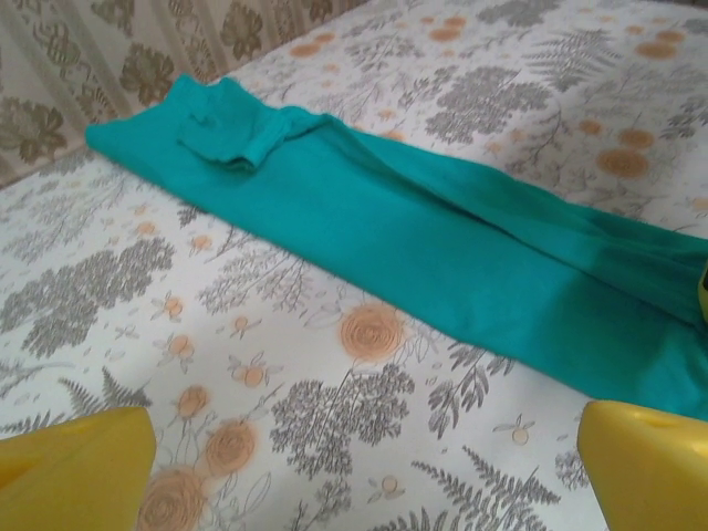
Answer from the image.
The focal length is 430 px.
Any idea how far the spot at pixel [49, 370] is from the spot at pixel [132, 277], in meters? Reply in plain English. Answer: 0.083 meters
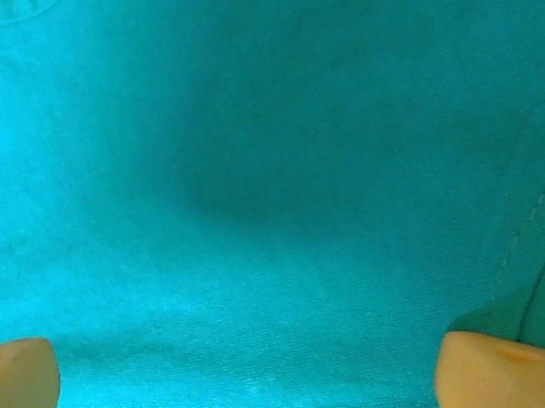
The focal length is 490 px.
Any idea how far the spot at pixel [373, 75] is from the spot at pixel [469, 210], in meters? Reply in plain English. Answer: 0.033 meters
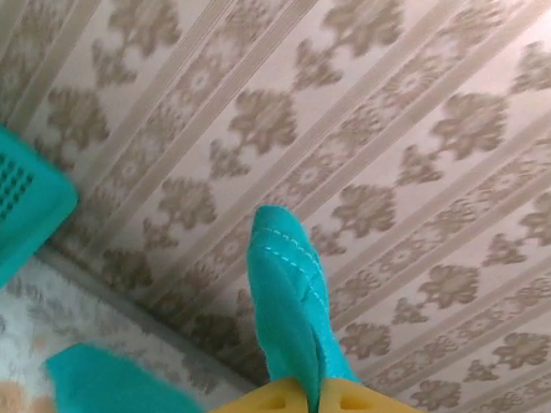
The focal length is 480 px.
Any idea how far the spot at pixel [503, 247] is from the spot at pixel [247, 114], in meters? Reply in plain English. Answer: 0.305 meters
